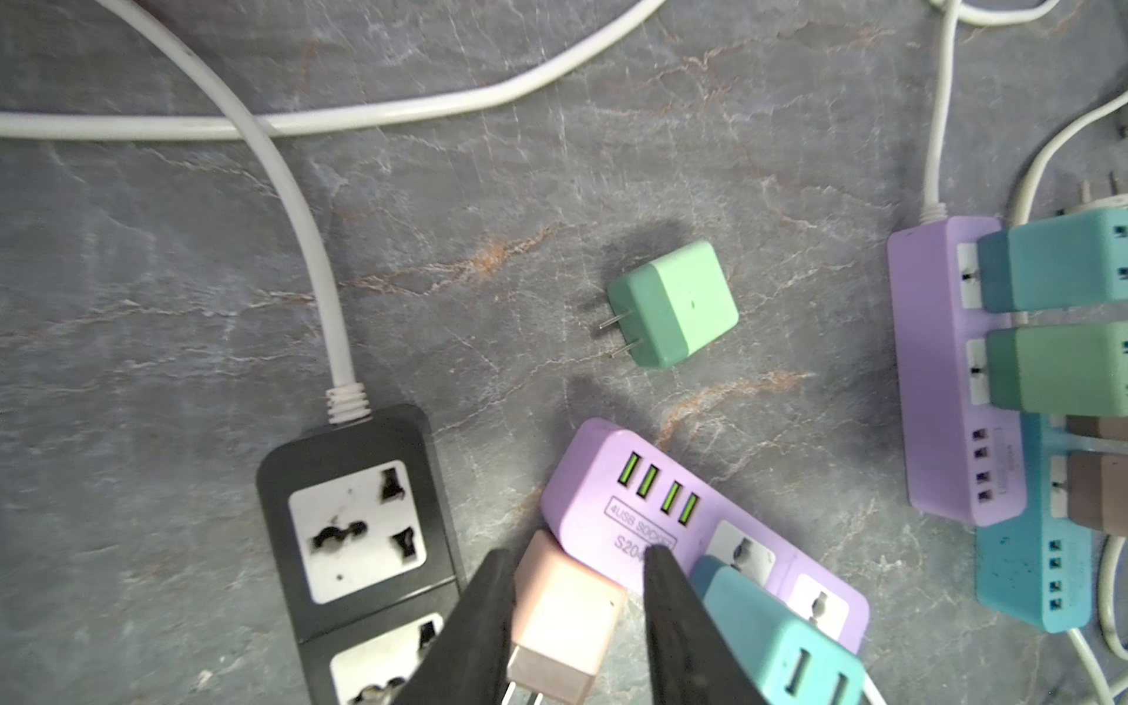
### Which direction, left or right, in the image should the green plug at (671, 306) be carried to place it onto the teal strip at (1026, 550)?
Right.

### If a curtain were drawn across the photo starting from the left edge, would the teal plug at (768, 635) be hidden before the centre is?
No.

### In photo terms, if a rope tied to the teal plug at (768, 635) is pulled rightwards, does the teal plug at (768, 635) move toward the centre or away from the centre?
Away from the centre.

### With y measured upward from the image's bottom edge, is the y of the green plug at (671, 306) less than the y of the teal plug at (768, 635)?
No.

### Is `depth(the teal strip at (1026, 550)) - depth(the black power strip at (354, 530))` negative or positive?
Positive.

